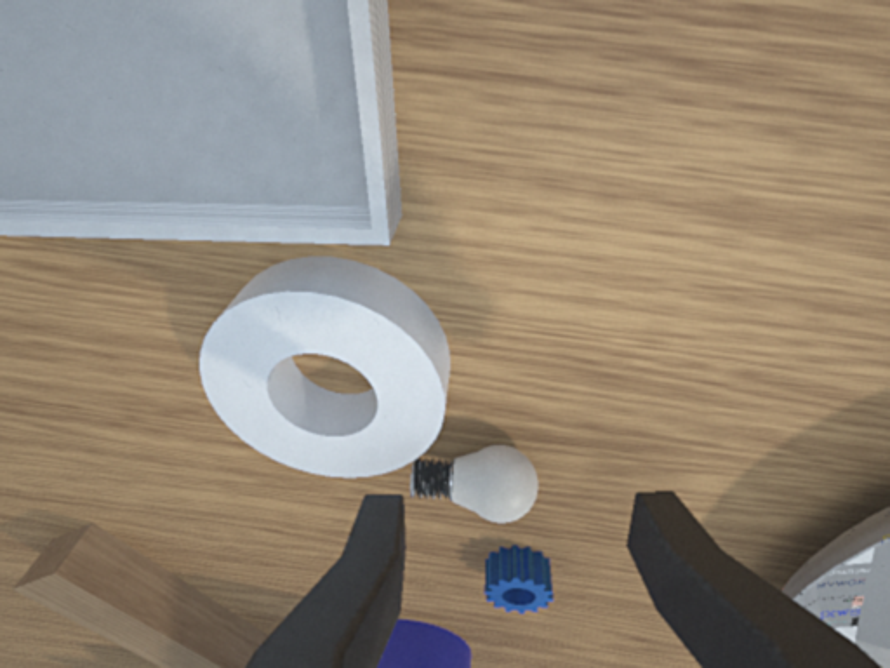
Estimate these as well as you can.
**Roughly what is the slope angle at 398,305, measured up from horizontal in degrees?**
90°

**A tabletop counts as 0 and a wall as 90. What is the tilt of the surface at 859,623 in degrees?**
0°

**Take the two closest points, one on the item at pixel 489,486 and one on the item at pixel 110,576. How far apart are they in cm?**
16.1 cm

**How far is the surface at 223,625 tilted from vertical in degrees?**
0°

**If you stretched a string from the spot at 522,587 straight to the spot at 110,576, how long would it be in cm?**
18.5 cm

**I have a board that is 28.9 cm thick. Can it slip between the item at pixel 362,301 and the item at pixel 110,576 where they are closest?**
no

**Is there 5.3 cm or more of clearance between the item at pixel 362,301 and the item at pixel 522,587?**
yes

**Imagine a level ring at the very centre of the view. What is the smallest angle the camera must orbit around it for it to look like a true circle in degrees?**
36°

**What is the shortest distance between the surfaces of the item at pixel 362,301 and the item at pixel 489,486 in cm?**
0.6 cm

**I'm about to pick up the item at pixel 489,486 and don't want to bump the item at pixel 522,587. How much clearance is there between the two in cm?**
4.3 cm

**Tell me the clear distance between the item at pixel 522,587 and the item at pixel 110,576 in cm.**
14.9 cm

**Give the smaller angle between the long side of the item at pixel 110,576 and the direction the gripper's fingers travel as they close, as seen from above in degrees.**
58°

